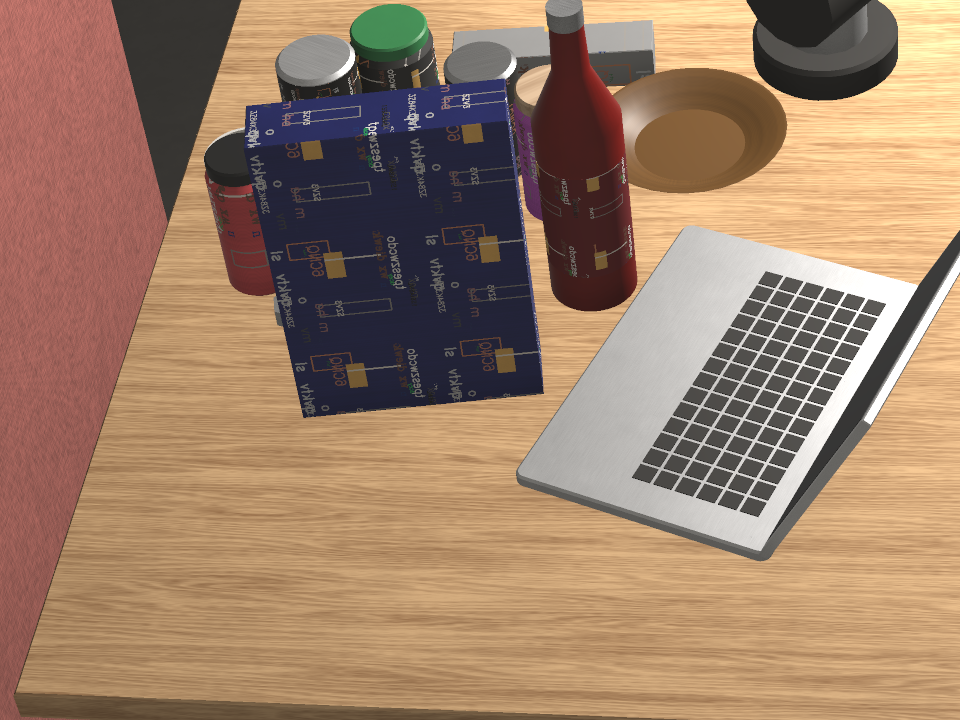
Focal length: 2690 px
**Question:** Guess how far the plate at 698,129 is from the lens.
**Answer:** 2.49 metres

**Question:** From this vantage point, how far off is the bottle at 582,173?
**Answer:** 2.22 metres

**Question:** From this vantage point, how far off is point 853,25?
**Answer:** 2.48 metres

